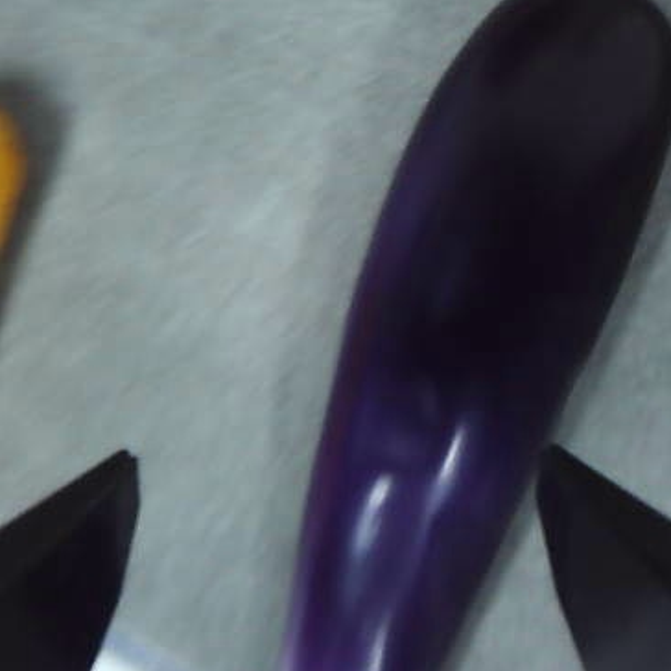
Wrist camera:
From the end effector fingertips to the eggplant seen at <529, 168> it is 2.9 inches.
